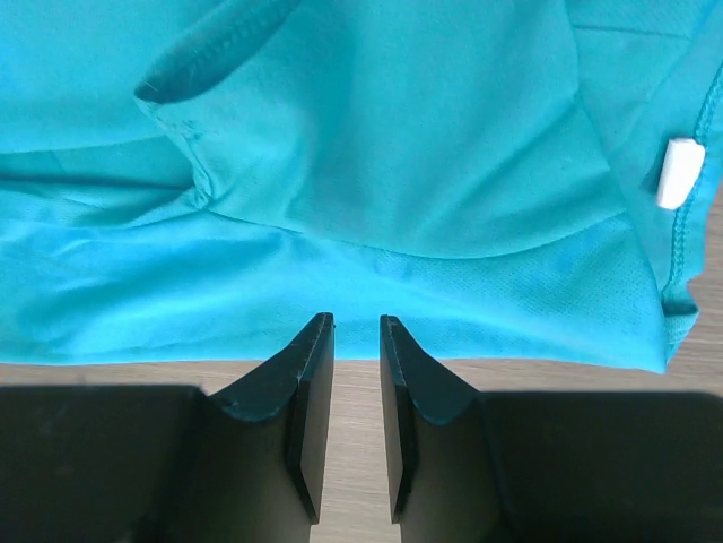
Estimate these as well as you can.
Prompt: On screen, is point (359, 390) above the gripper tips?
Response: No.

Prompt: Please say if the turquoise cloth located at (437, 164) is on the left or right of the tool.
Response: The answer is right.

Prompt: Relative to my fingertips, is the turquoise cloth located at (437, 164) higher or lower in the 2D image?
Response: In the 2D image, the turquoise cloth located at (437, 164) appears higher than the fingertips.

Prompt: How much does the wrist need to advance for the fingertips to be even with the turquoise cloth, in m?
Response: Something like 0.06 metres.

